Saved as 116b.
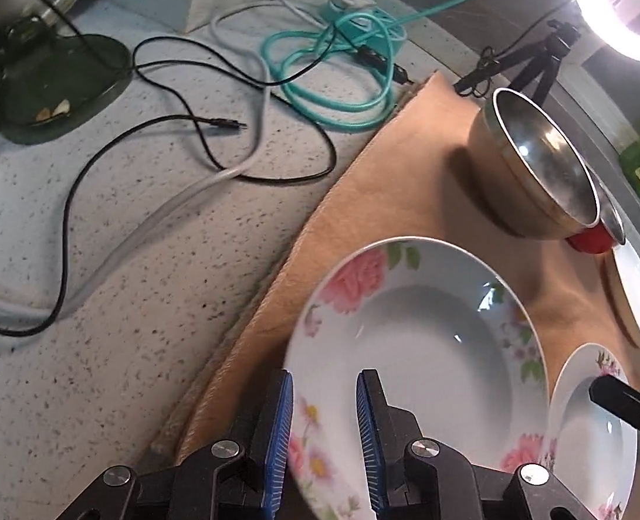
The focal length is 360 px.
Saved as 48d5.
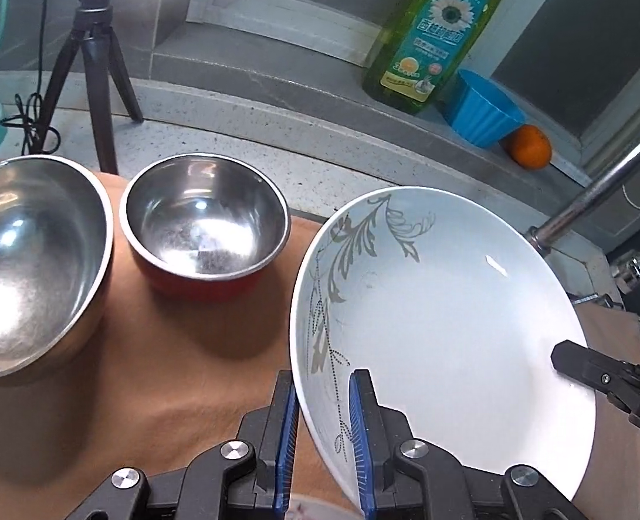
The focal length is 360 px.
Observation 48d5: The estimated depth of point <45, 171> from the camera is 18 centimeters.
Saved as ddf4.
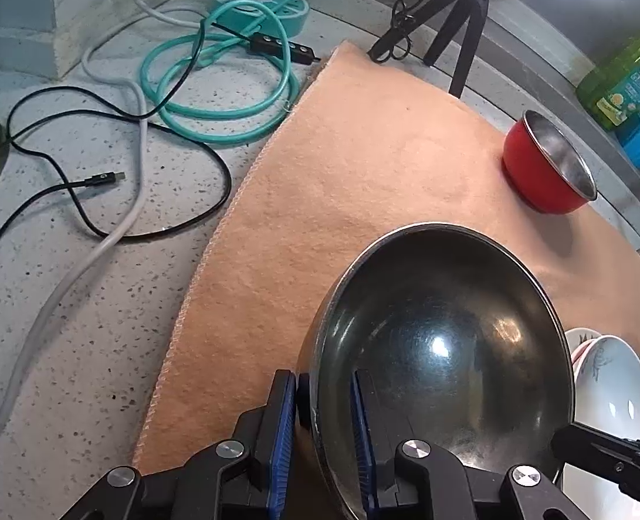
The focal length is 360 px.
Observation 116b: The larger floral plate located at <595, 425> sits 24 centimeters from the camera.
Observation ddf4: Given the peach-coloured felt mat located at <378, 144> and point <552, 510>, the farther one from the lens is the peach-coloured felt mat located at <378, 144>.
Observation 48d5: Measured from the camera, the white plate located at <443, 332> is 17 centimeters away.
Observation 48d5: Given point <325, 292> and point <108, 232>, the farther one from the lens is point <108, 232>.
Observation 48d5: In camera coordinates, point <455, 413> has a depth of 15 centimeters.
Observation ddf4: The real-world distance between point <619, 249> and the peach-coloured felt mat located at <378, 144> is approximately 39 centimeters.
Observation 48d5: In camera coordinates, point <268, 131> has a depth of 40 centimeters.
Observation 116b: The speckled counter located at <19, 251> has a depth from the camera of 17 centimeters.
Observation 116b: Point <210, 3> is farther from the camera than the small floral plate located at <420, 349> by 9 centimeters.
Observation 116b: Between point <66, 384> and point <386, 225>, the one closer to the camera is point <66, 384>.
